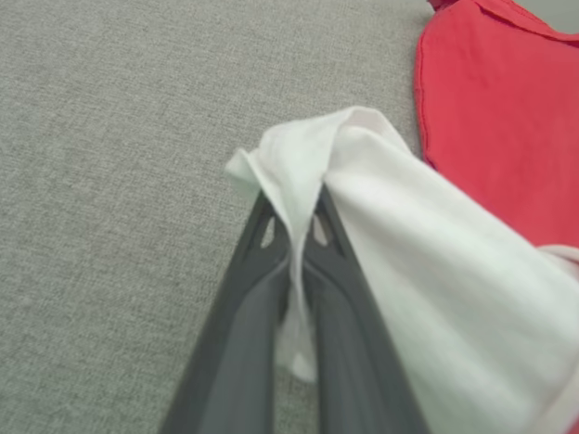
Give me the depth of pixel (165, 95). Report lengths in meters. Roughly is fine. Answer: 0.20 m from the camera.
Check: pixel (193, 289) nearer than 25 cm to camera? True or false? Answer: true
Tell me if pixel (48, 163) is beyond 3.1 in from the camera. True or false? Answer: true
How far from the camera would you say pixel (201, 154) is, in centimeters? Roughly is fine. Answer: Maybe 19 cm.
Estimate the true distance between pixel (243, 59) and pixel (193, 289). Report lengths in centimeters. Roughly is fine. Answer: 13 cm
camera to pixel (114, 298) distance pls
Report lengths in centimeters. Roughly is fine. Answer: It's 15 cm away.
